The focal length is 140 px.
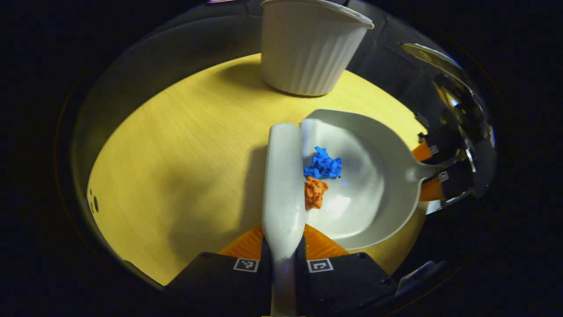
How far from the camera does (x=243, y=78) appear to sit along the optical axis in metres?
0.29

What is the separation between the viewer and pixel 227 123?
0.766ft

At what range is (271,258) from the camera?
8.8cm

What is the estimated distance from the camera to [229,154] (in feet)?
0.68

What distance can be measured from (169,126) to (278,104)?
235 millimetres

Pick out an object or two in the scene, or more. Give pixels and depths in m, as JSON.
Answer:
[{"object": "broom", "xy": [283, 176], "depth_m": 0.124}]

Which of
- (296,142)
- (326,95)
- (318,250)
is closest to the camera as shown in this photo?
(318,250)

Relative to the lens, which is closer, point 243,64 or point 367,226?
point 367,226

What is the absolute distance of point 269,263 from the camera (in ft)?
0.25

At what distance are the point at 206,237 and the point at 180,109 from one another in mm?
295

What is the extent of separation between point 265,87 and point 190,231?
1.140 ft

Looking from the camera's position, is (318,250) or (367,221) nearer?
(318,250)

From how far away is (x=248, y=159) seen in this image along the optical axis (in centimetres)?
20.4

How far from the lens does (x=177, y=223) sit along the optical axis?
150 millimetres

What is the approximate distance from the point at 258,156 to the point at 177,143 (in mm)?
157

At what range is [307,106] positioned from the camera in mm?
256

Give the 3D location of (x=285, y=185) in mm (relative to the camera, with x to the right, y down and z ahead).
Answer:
(4, 23, 120)

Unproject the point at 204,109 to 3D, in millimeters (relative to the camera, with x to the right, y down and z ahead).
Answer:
(-159, -123, 243)
